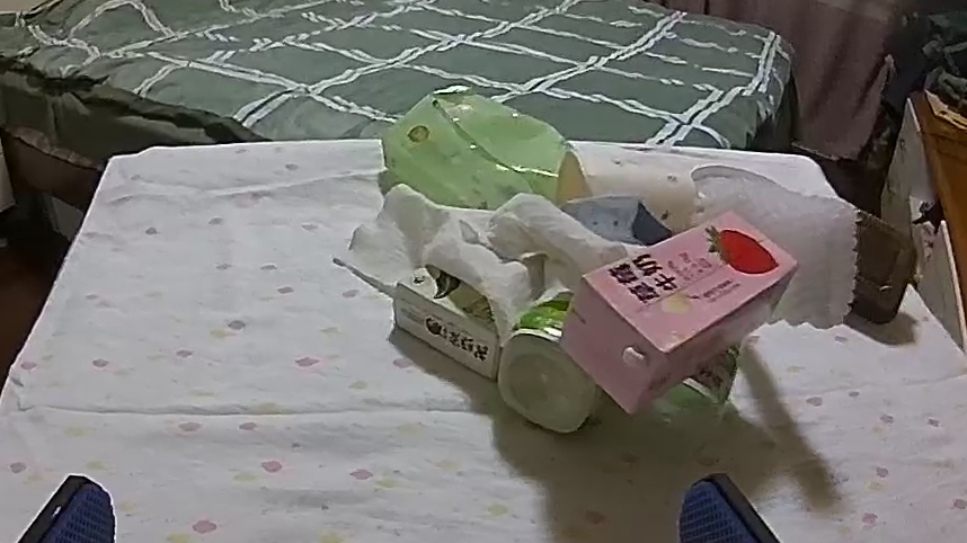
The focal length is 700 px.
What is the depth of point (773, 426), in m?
0.320
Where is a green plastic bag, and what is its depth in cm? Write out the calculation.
Position in the image: (472, 152)
Edges: (383, 148), (568, 148)
Apparent span = 568 - 383 = 185 px
Actual span ≈ 14.0 cm
Distance = focal length × actual span / apparent span = 700 × 14.0 / 185 = 53.0 cm
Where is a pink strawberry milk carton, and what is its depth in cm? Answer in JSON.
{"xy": [681, 315], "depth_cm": 25.8}
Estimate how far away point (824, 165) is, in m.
2.539
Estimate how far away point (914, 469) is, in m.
0.284
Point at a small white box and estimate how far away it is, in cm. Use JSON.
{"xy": [450, 332], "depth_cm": 36.1}
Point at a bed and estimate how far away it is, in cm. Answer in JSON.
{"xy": [393, 51], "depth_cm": 155.8}
